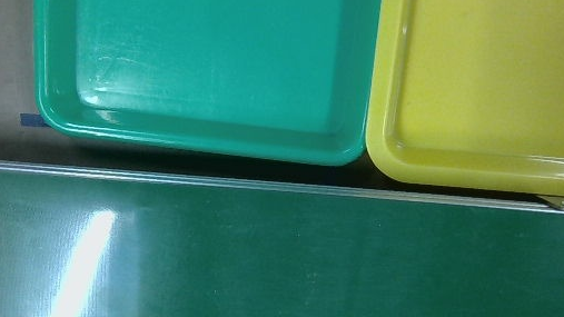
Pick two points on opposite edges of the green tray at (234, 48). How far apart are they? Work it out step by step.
True size ≈ 24.4 cm
Edge pixels: (36, 53), (373, 53)
Size in pixels = 373 - 36 = 337 px
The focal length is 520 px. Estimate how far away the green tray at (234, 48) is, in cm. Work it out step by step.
Depth = focal length × true size / size in pixels = 520 × 24.4 / 337 = 37.6 cm
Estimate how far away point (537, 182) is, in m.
0.38
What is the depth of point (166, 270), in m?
0.36
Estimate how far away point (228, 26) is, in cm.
38.6
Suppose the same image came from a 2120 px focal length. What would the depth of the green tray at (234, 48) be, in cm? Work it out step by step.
Depth = focal length × true size / size in pixels = 2120 × 24.4 / 337 = 153.5 cm
